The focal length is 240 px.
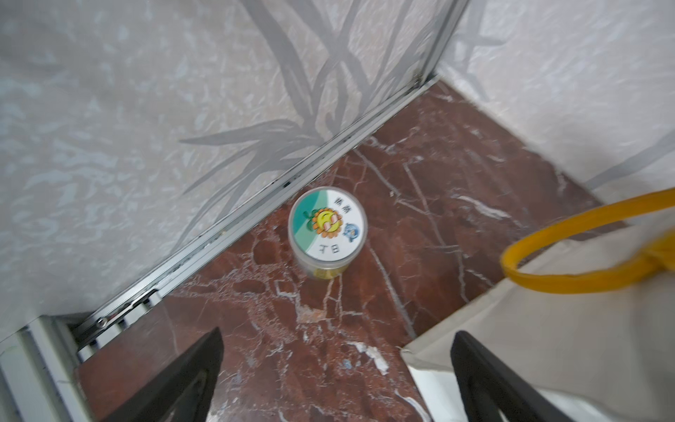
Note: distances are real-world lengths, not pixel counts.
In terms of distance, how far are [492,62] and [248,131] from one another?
1.558 feet

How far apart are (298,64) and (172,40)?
136mm

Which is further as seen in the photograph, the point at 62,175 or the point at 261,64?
the point at 261,64

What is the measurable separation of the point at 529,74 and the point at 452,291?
15.71 inches

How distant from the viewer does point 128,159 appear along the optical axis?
211mm

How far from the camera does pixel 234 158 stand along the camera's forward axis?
1.006ft

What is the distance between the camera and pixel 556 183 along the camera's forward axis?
0.43m

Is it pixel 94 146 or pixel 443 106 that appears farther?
pixel 443 106

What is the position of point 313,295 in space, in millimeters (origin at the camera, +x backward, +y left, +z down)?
(-298, 29, 101)

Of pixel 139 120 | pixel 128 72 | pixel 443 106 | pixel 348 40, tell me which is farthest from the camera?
pixel 443 106

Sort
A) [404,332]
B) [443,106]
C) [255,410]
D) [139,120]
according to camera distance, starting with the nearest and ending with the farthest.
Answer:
[139,120] → [255,410] → [404,332] → [443,106]

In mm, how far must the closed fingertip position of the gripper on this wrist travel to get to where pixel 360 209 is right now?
171

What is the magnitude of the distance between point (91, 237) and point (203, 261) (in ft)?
0.35

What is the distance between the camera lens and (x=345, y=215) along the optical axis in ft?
0.82

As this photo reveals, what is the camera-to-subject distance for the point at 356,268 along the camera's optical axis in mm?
319

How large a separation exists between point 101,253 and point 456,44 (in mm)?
654

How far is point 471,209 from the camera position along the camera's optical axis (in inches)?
15.05

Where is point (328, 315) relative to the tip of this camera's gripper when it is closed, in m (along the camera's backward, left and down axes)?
(-0.196, 0.010, 0.072)

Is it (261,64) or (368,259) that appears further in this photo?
(368,259)

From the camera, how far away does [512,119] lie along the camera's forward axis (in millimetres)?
480

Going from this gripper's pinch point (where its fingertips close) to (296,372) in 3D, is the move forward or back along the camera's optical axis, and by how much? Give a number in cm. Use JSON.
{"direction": "forward", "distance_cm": 16.8}

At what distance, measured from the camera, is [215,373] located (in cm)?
9.5

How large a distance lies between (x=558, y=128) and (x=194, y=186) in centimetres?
62.1

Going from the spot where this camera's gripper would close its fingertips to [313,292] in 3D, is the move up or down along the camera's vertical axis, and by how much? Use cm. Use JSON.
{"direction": "down", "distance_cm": 4.7}

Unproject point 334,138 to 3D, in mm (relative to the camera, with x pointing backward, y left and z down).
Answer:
(-464, 4, -132)

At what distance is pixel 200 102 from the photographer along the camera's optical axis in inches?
8.85

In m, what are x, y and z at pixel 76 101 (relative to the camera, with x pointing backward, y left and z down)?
(-0.161, 0.177, -0.069)
